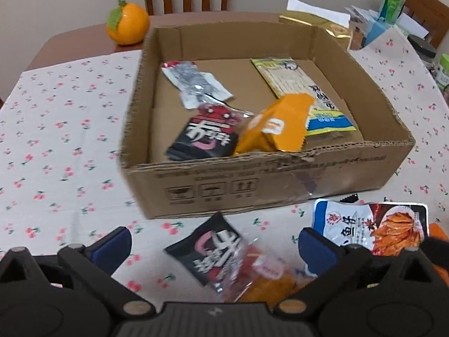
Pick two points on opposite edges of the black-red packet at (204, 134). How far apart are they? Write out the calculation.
Actual size ≈ 5.4 cm
Opposite edges: (186, 124), (234, 150)
Size in pixels = √((234 - 186)² + (150 - 124)²) = 55 px
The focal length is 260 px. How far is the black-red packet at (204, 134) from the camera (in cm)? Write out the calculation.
Distance from the camera = focal length · actual size / size in pixels = 260 · 5.4 / 55 = 25.5 cm
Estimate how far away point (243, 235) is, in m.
0.23
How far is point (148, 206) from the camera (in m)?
0.21
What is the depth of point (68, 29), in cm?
105.3
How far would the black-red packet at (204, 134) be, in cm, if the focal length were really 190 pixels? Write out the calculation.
Distance from the camera = focal length · actual size / size in pixels = 190 · 5.4 / 55 = 18.7 cm
